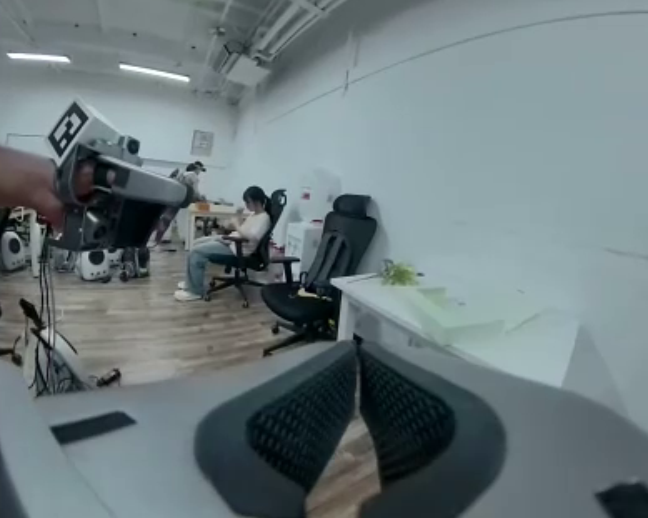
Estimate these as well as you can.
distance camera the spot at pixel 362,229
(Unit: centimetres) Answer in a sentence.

Relative to the camera, the spot at pixel 362,229 sits at a depth of 168.0 cm.

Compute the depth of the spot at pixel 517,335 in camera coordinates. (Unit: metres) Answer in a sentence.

The estimated depth of the spot at pixel 517,335 from the camera is 0.664 m.

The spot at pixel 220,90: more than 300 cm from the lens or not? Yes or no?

Yes

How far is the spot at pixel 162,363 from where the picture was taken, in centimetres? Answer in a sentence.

Looking through the camera, the spot at pixel 162,363 is about 147.3 cm away.

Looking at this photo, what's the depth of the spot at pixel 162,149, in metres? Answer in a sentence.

From the lens, the spot at pixel 162,149 is about 4.554 m away.

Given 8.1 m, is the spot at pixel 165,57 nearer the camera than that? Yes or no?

Yes

